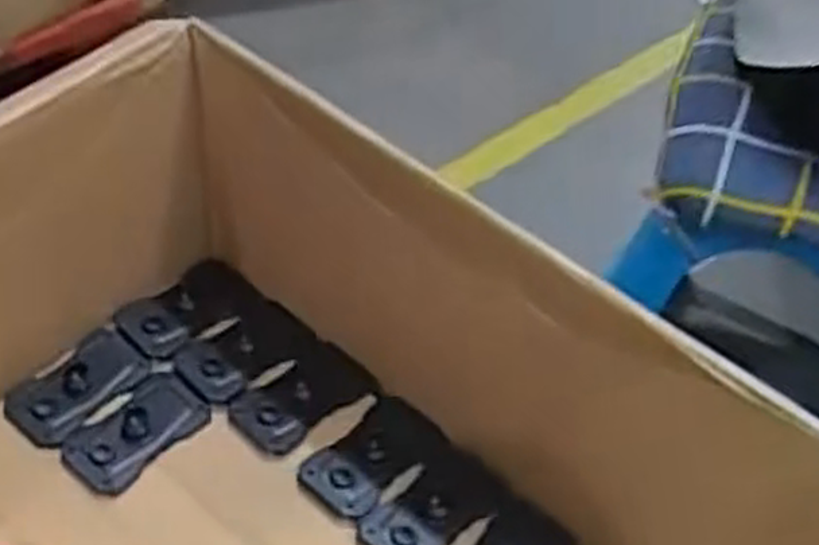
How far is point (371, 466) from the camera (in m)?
0.752
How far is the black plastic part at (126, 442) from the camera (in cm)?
75.1
